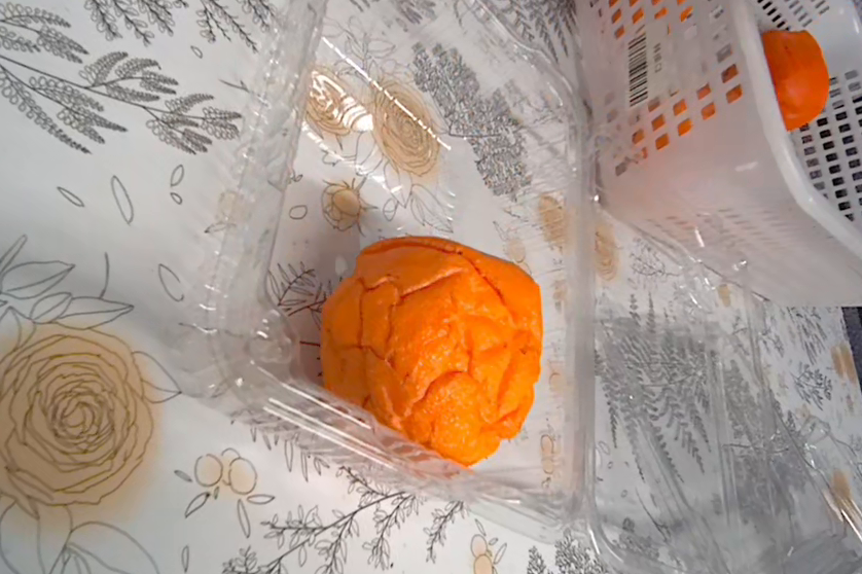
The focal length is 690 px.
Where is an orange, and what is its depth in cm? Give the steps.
Pixel: (435, 313)
Edge pixels: (336, 289), (533, 387)
Size in the image = √((533 − 336)² + (387 − 289)²) = 220 px
Physical size ≈ 6.4 cm
Depth = focal length × physical size / size in the image = 690 × 6.4 / 220 = 20.1 cm
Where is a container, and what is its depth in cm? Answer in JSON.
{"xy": [408, 119], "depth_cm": 29.0}
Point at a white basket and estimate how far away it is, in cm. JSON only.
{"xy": [792, 210], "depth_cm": 31.2}
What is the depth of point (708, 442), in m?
0.41
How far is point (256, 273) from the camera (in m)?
0.22
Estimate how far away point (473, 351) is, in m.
0.19
